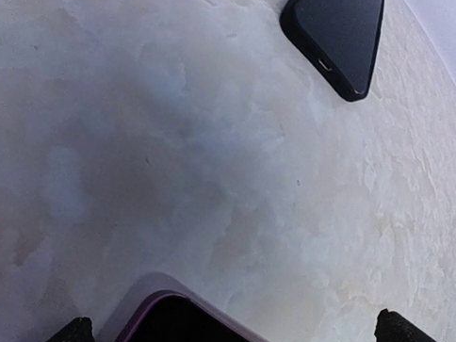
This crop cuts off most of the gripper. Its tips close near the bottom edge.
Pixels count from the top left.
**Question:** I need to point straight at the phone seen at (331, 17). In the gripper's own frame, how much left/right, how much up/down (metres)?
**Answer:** right by 0.063, then up by 0.092

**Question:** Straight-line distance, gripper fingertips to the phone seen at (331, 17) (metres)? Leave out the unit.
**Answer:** 0.187

